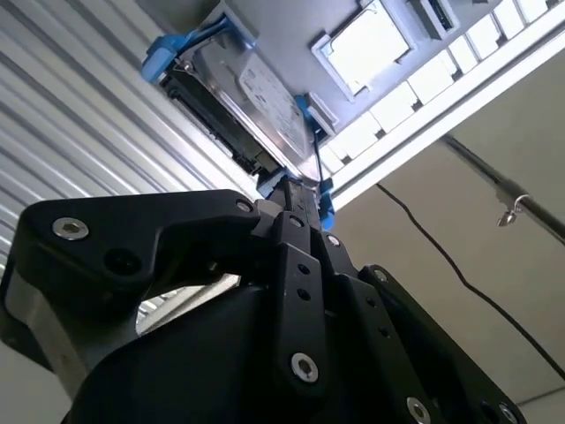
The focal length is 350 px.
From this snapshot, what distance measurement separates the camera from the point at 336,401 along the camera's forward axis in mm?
69

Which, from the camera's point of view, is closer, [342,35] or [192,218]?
[192,218]

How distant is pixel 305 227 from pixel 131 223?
0.197 feet

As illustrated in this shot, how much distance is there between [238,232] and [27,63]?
300mm

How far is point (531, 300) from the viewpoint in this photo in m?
1.563

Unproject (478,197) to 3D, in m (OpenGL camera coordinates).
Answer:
(0.760, 0.050, -1.333)

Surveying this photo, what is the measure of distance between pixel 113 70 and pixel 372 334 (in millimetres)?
305

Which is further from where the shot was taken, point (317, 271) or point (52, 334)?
point (317, 271)

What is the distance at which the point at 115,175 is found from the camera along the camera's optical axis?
1.135ft

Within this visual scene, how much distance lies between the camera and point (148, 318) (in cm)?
45.6

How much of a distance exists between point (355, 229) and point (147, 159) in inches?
45.64

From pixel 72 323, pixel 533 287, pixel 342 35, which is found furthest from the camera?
pixel 533 287

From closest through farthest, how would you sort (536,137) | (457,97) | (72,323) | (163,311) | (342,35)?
(72,323)
(342,35)
(457,97)
(163,311)
(536,137)

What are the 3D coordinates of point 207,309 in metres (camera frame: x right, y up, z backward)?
(-0.016, -0.022, -0.078)

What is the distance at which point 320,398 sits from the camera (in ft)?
0.200

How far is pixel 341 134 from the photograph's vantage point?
0.323 meters

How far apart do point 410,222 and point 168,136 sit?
124.5 centimetres

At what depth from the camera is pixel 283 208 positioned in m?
0.139

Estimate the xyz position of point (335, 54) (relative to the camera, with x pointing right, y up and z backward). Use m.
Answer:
(0.043, 0.122, -0.273)

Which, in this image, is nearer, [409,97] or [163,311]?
[409,97]

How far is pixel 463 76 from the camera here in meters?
0.296

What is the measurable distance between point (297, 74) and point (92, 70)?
173 millimetres

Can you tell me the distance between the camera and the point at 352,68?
0.904 feet
